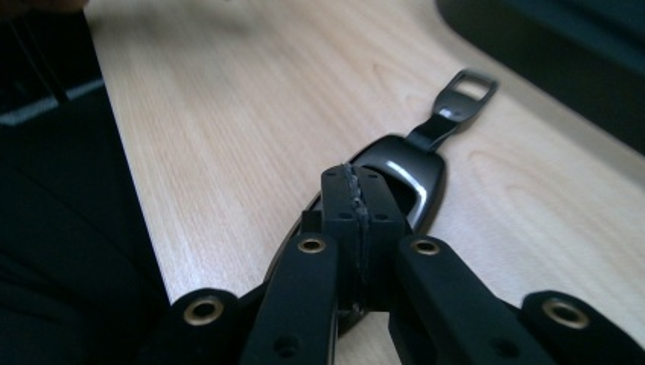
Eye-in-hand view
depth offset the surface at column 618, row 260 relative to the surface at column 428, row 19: -89 mm
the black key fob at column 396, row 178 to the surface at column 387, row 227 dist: 43 mm
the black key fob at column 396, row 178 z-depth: 116 mm
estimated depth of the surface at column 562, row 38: 145 mm
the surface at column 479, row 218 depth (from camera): 131 mm
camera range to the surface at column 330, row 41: 202 mm
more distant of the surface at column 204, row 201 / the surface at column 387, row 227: the surface at column 204, row 201
